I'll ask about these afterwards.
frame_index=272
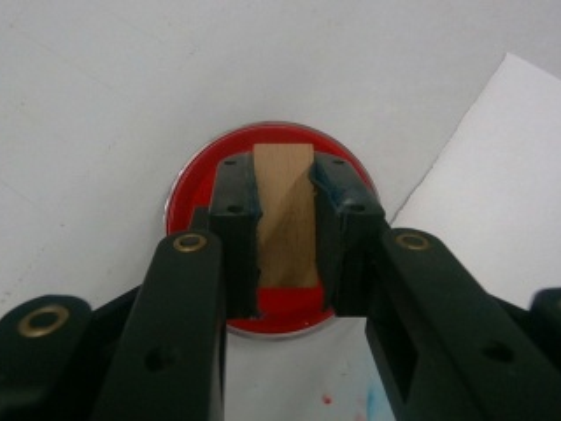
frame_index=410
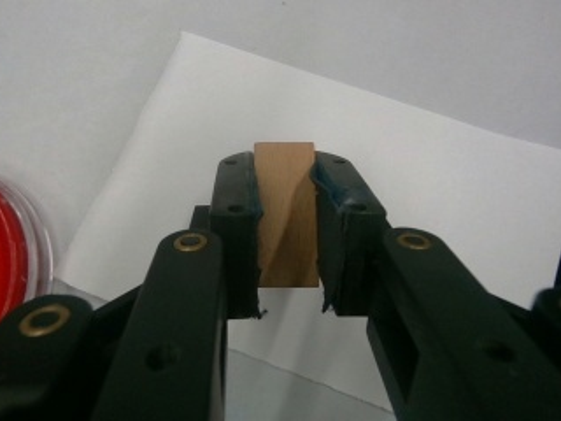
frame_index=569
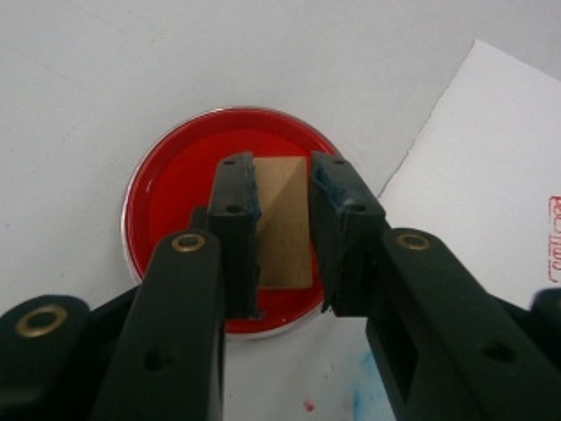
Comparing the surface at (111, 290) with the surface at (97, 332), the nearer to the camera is the surface at (97, 332).
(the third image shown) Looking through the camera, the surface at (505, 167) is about 14.7 cm away.
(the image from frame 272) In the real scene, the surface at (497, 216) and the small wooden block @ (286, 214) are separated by 9.5 cm, point to point.
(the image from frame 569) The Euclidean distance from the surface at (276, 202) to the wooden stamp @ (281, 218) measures 0.4 cm.
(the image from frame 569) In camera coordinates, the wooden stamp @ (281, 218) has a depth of 10.1 cm.
